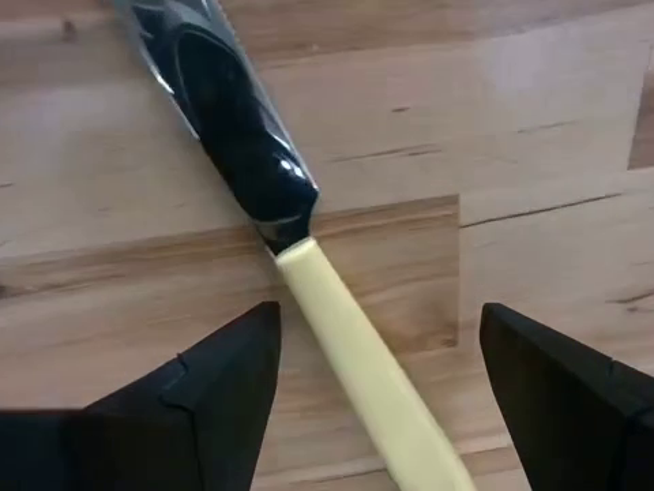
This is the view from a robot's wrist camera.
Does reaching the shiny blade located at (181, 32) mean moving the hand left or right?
left
